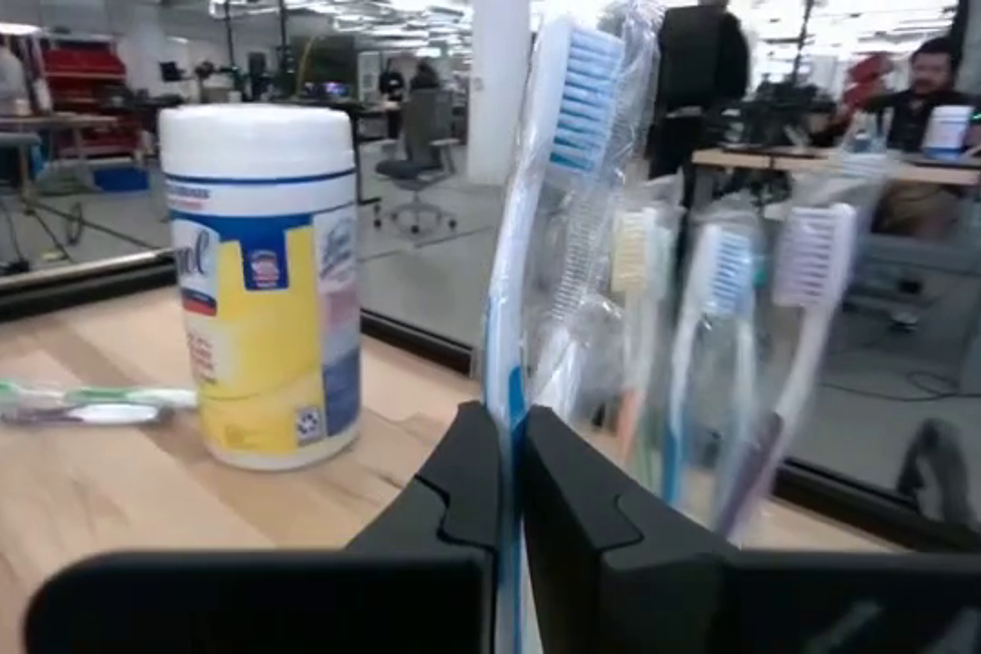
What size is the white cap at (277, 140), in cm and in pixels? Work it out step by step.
Actual size ≈ 10.1 cm
Endpoints: (160, 140), (351, 140)
Size in the image = 351 - 160 = 191 px
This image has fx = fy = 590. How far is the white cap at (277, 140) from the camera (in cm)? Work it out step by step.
Distance from the camera = focal length × actual size / size in the image = 590 × 10.1 / 191 = 31.2 cm
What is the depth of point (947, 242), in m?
2.49
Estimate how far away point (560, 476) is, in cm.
7.6
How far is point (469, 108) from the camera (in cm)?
609.5
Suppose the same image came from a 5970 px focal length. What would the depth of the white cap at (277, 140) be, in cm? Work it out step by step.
Distance from the camera = focal length × actual size / size in the image = 5970 × 10.1 / 191 = 315.7 cm
